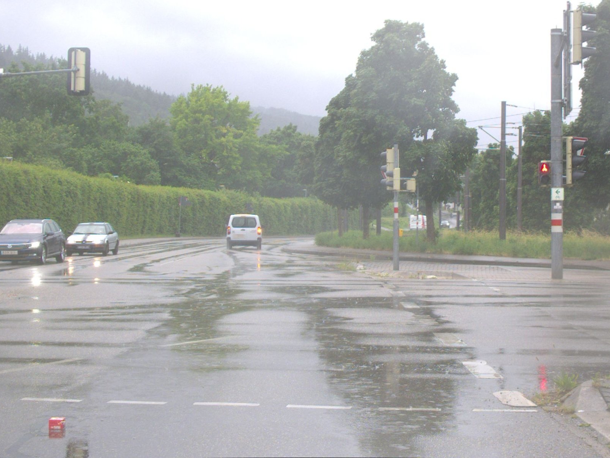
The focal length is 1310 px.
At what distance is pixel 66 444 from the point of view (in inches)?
348

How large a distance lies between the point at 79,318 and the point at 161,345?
489 centimetres

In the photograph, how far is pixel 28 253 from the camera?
41.6m

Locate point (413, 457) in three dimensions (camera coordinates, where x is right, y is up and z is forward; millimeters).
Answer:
(678, -1410, 8131)

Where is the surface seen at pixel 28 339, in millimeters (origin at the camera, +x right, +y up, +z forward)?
(-3292, -1306, 15542)

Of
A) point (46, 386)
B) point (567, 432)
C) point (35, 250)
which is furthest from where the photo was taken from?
point (35, 250)

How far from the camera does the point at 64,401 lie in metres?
10.4

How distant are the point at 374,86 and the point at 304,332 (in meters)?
37.5

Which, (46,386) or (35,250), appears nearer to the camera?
(46,386)

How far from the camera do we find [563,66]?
31.7 meters

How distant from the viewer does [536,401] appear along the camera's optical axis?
10.6 meters

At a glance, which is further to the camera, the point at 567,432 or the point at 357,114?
the point at 357,114

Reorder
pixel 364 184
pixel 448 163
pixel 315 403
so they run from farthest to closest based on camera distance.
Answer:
pixel 364 184 > pixel 448 163 > pixel 315 403

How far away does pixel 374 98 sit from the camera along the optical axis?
53.3 meters

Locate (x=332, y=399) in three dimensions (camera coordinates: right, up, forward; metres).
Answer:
(0.22, -1.36, 10.51)

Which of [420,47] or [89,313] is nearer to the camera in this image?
[89,313]

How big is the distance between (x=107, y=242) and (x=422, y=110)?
13910 millimetres

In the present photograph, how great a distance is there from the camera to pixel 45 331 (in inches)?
649

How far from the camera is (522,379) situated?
1192 cm

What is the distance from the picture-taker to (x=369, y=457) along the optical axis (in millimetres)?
8053

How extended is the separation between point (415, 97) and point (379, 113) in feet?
5.21

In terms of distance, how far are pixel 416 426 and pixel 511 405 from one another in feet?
4.26

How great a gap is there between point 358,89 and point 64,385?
5390cm
